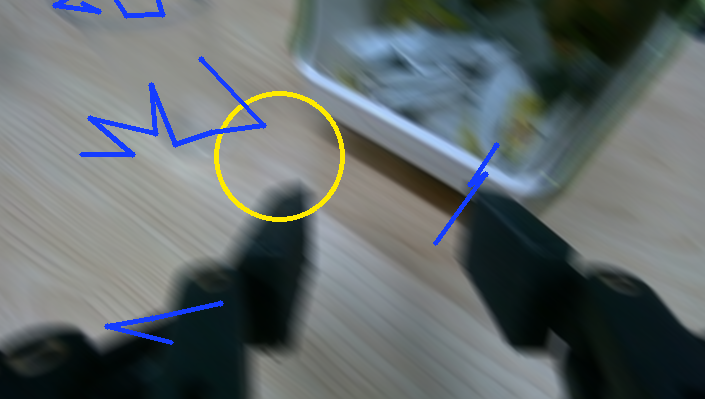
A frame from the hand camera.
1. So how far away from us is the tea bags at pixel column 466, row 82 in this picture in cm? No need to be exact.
19 cm
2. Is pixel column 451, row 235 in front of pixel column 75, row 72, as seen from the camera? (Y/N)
Y
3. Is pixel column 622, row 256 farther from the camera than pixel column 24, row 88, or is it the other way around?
Pixel column 24, row 88
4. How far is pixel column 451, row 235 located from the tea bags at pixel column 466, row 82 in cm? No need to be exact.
8 cm
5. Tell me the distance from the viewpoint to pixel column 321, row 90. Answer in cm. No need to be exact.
18 cm
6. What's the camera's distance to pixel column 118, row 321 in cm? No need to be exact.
17 cm
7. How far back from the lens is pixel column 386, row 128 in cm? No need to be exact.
17 cm
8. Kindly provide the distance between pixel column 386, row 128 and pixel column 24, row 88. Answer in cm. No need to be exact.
27 cm
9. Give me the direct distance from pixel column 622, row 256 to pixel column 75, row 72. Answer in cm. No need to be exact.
39 cm
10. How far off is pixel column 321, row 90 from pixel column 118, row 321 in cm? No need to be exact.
15 cm
